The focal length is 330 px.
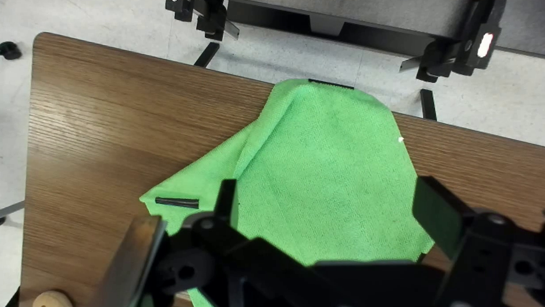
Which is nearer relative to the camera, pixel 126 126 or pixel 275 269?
pixel 275 269

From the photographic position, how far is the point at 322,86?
0.332m

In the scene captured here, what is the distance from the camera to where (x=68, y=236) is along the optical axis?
42.7 centimetres

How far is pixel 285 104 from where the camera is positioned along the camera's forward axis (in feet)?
1.075

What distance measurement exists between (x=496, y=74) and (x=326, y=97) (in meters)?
0.822

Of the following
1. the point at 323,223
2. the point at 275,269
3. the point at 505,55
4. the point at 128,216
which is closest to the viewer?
the point at 275,269

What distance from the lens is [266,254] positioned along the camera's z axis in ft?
0.296

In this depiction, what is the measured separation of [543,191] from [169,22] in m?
1.081

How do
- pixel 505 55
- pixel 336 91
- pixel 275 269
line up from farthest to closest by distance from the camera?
pixel 505 55 > pixel 336 91 > pixel 275 269

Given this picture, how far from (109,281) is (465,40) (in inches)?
12.14

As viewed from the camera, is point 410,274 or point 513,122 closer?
point 410,274

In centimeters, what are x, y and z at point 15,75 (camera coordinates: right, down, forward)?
(-92.2, -28.1, 117.1)

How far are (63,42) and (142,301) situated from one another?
0.391 m

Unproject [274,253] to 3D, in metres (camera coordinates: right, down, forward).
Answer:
(0.000, 0.028, 0.091)

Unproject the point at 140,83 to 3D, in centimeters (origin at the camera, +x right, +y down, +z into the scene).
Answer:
(-14.9, -7.9, 36.6)

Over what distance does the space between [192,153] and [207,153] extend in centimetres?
2.0

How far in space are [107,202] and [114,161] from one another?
0.057m

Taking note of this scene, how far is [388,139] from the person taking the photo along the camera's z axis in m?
0.329

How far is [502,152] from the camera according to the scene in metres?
0.318

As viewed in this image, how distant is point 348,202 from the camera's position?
352 mm

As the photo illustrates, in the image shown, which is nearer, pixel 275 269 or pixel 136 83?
pixel 275 269

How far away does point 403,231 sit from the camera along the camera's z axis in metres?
0.352

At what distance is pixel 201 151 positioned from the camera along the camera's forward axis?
1.221ft
